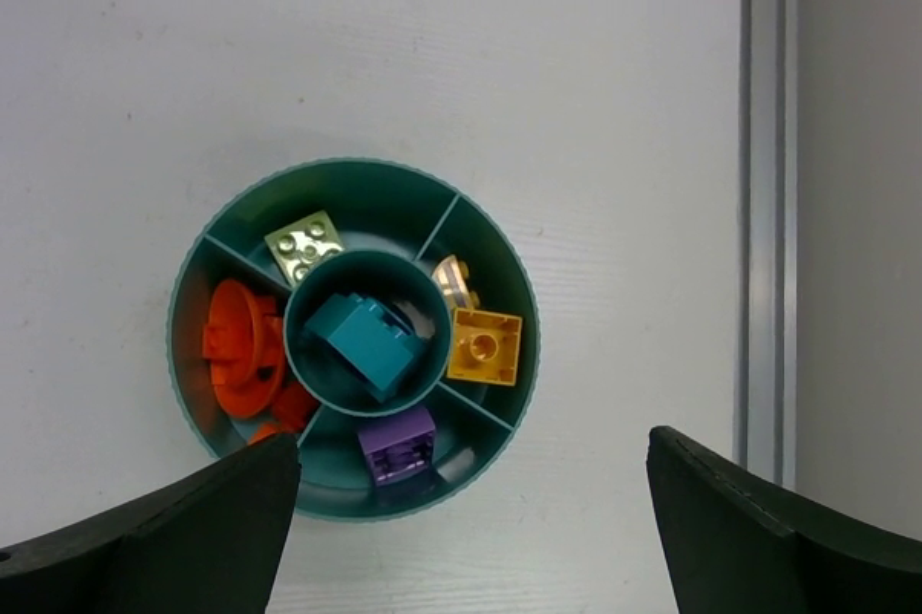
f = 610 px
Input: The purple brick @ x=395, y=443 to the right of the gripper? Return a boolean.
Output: False
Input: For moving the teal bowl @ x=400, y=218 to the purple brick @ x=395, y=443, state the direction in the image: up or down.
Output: down
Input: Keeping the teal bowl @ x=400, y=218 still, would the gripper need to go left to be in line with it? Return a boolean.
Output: True
